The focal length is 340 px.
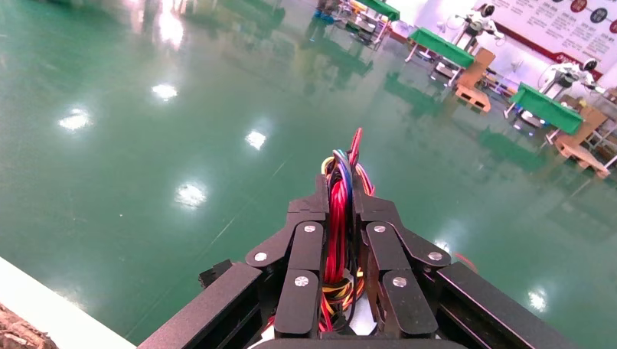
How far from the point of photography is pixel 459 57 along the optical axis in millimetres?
5414

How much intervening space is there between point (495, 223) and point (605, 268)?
1093 mm

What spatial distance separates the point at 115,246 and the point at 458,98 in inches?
199.04

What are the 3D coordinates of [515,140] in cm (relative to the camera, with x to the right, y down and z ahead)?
(287.4, -47.2, 454.2)

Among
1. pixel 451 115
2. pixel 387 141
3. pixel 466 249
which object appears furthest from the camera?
pixel 451 115

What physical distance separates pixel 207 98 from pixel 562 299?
2812mm

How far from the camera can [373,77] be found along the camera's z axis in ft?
13.389

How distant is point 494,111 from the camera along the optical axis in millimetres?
5344

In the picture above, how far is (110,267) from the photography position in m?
1.167

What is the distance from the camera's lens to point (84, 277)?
111.0 cm

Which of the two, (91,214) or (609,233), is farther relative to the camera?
(609,233)

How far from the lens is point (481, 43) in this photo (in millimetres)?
5920

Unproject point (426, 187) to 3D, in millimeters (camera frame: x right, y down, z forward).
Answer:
(962, 104, 2705)

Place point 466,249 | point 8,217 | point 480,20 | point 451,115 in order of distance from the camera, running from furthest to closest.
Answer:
point 480,20
point 451,115
point 466,249
point 8,217

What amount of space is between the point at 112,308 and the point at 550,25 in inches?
303.77

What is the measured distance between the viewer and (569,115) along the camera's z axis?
5252mm

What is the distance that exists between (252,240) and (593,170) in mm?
5734

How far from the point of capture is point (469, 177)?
10.138 feet

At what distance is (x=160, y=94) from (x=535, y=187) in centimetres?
366.6

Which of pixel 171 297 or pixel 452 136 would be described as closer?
pixel 171 297

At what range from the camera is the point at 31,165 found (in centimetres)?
135.7

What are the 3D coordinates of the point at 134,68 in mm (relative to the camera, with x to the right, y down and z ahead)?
(-1108, -675, 2158)

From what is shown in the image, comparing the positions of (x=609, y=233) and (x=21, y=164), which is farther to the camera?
(x=609, y=233)
